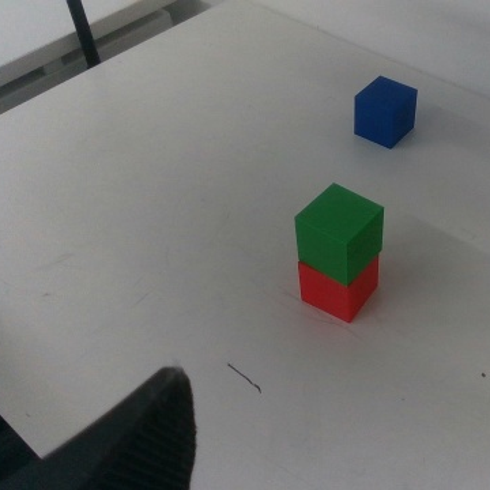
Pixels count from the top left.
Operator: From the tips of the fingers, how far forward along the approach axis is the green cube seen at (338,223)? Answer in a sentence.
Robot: Projected onto the approach axis, the distance from the fingertips to the green cube seen at (338,223) comes to 34 centimeters.
